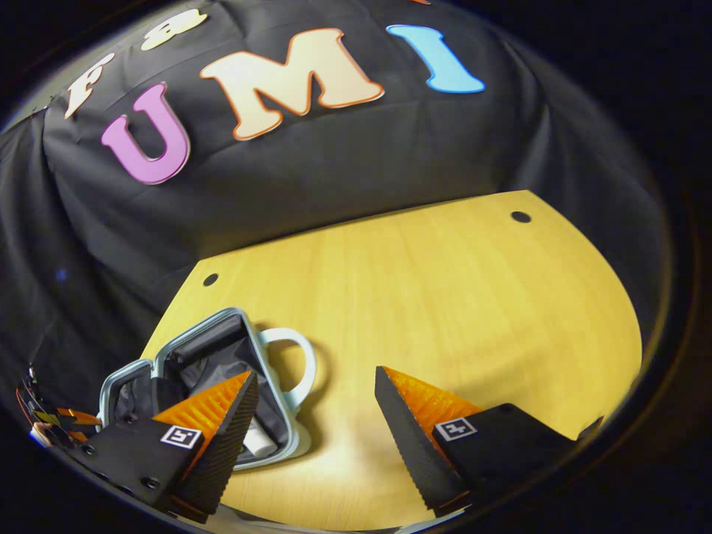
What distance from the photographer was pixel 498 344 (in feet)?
0.956

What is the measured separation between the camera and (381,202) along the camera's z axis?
0.608 m

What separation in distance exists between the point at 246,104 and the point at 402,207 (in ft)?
1.622

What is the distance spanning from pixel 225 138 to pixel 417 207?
1.788 feet

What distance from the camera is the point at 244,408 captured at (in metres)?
0.098

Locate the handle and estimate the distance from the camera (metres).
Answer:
(297, 363), 0.341 metres

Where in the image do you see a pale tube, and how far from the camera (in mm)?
[257, 443], 199 mm

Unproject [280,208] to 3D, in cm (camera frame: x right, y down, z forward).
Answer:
(-19.1, -17.7, 58.1)

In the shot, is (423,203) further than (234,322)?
Yes

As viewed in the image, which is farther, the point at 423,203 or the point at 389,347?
the point at 423,203

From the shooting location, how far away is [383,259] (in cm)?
50.8

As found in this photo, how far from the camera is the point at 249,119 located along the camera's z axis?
401 mm

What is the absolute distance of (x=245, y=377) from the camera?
0.407ft

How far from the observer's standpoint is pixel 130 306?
63.4 cm

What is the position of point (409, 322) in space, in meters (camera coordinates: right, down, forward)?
(0.089, 0.100, 0.372)

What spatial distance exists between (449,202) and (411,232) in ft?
0.637

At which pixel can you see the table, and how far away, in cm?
(431, 297), 40.1 cm

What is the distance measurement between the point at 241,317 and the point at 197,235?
1.346ft

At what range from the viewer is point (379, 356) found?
334 millimetres

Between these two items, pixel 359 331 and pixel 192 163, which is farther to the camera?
pixel 192 163
